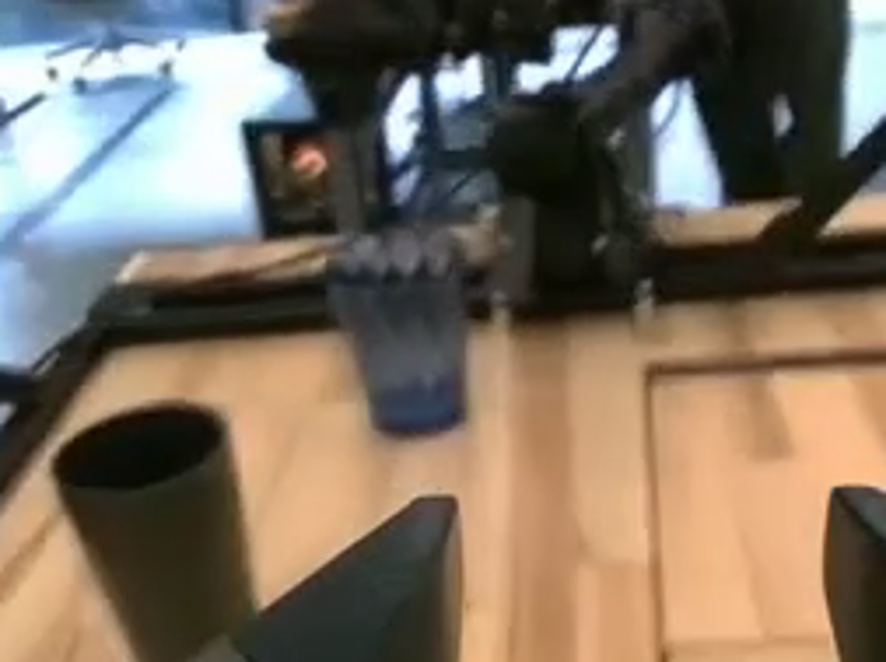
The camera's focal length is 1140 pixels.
Which side of the faceted blue translucent plastic cup at 393,267, right or left in the camera view, faces away from the black cup at 176,593? Answer: right
Does moving the faceted blue translucent plastic cup at 393,267 a short way to the right in the image take it farther from the black cup at 176,593? Answer: yes
